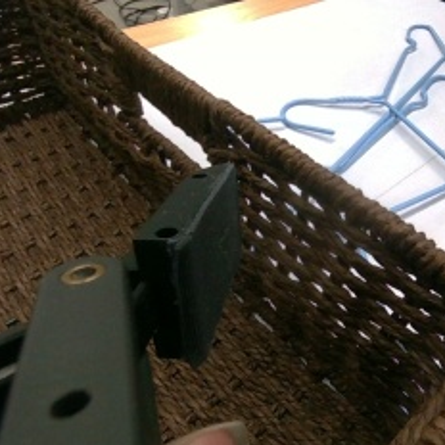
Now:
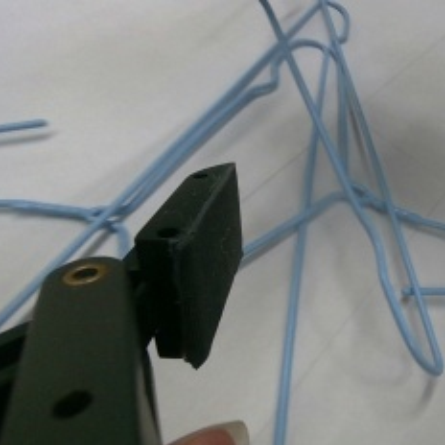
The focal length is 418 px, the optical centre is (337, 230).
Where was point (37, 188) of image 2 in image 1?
hidden
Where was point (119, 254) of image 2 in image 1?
hidden
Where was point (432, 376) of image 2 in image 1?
out of view
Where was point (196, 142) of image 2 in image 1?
[377, 135]
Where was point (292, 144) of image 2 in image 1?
[443, 140]
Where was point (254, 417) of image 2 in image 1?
hidden
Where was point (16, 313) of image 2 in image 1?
hidden
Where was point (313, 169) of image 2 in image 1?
out of view
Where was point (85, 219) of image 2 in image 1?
hidden
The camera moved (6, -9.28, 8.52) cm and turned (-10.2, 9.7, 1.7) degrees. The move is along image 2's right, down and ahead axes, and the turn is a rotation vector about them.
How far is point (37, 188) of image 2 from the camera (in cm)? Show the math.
Match in image 1: hidden, so can't triangulate
Depth by eye ≈ 22.2 cm
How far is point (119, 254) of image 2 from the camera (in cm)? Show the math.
Match in image 1: hidden, so can't triangulate
Depth by eye ≈ 21.3 cm
